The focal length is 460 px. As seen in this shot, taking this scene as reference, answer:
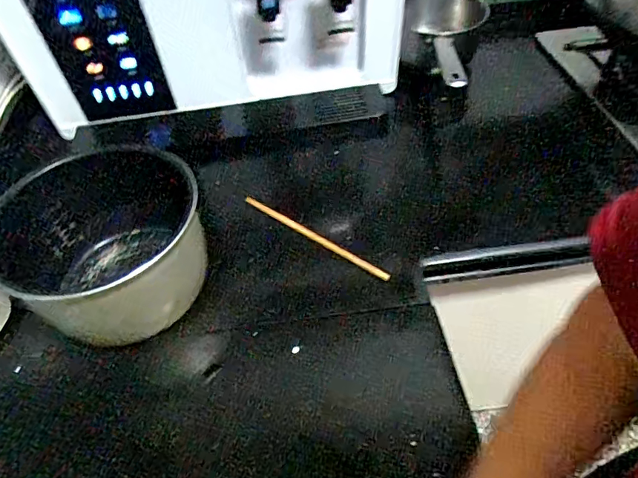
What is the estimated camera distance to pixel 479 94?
2.578ft

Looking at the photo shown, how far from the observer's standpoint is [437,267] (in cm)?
59.6

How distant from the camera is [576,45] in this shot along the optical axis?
2.832 ft

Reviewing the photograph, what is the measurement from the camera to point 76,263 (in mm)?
587

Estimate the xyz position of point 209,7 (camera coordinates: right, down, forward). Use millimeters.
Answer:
(-155, -328, 653)

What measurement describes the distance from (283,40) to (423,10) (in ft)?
1.25

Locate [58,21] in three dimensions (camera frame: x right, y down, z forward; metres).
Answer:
(-0.355, -0.296, 0.630)

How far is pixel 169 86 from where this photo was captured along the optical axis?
28.82 inches

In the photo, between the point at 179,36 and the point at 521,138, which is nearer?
the point at 179,36

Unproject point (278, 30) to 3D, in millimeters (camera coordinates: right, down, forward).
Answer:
(-60, -310, 688)

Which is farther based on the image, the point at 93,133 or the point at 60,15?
the point at 93,133

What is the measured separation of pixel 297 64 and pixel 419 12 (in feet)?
1.11

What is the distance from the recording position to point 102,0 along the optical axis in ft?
2.02

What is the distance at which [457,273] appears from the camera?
0.61 m

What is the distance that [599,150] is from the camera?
750 millimetres

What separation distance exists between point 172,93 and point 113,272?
314 mm

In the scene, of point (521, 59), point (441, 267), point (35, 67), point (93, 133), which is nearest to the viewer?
point (441, 267)

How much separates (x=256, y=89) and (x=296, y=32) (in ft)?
0.40

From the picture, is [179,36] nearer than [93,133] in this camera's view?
Yes

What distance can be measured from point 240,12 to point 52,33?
0.26 m

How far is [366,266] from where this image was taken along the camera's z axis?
1.878 feet

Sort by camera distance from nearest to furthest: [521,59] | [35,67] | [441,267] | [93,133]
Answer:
1. [441,267]
2. [35,67]
3. [93,133]
4. [521,59]

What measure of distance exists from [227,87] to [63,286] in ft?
1.29
